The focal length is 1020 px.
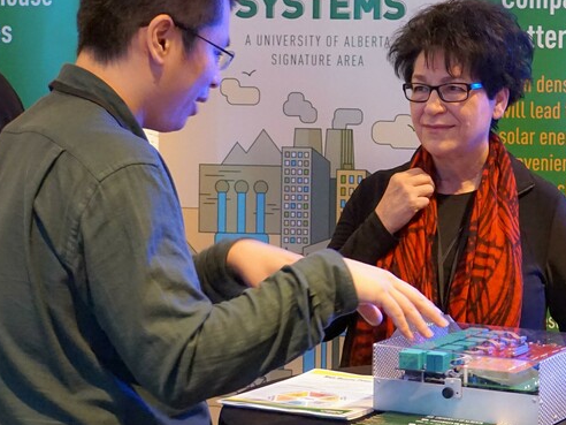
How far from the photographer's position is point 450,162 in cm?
269

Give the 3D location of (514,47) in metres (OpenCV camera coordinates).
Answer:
(0.61, -0.43, 2.65)

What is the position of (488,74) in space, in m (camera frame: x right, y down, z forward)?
(0.52, -0.35, 2.57)

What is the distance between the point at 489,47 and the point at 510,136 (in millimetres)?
637

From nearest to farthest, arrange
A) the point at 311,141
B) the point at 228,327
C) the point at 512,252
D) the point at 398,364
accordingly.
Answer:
1. the point at 228,327
2. the point at 398,364
3. the point at 512,252
4. the point at 311,141

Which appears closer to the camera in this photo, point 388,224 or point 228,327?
point 228,327

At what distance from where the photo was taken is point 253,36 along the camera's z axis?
3.29m

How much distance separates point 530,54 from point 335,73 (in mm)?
718

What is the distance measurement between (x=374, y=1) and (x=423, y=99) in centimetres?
73

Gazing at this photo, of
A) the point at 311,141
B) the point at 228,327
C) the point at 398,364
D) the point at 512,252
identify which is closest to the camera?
the point at 228,327

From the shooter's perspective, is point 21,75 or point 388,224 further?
point 21,75

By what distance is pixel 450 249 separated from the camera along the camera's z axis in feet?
8.61

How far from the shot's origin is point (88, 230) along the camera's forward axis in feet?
4.44

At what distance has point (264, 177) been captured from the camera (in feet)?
10.8

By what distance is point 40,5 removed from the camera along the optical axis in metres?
3.46

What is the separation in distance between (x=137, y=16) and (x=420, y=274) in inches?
50.8

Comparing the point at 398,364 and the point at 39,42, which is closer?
the point at 398,364

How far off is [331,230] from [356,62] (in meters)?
0.54

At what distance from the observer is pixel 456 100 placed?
2561mm

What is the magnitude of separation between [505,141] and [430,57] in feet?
2.19

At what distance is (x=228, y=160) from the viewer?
332 cm

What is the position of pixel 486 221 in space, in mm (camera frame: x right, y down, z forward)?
(519, 24, 2577)

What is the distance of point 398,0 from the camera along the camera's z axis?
10.5 ft
